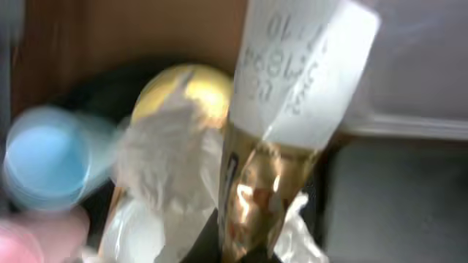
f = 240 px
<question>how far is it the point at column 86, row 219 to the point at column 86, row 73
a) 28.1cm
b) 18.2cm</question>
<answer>b) 18.2cm</answer>
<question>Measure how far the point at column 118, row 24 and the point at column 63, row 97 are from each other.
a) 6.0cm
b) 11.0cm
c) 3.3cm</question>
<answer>b) 11.0cm</answer>
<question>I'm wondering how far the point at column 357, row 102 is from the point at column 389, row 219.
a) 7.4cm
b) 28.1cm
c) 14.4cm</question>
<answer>c) 14.4cm</answer>
